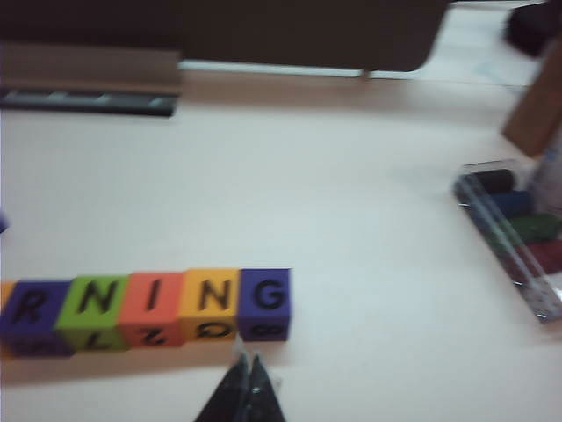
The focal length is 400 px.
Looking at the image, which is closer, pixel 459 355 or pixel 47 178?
pixel 459 355

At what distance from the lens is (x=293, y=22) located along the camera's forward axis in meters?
0.63

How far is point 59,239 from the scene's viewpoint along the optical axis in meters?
0.46

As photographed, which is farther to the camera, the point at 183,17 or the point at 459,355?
the point at 183,17

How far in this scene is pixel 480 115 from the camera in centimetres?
67.5

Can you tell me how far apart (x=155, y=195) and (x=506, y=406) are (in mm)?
444

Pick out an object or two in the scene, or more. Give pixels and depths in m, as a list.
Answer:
- purple end block (264,294): 0.371 m
- orange block (210,294): 0.369 m

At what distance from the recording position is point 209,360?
37.8 cm

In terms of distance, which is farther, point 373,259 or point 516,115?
point 516,115

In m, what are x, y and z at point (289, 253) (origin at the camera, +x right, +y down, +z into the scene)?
(0.004, 0.051, 0.466)

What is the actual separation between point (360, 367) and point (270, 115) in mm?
410

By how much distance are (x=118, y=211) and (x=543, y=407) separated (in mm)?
495

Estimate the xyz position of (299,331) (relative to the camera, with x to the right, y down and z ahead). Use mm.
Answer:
(13, 123, 402)

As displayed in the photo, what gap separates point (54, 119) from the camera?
23.79 inches

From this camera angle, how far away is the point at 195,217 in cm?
49.4

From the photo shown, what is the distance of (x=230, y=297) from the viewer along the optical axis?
36.7 cm

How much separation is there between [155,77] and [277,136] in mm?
240

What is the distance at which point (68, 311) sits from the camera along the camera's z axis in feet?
1.15
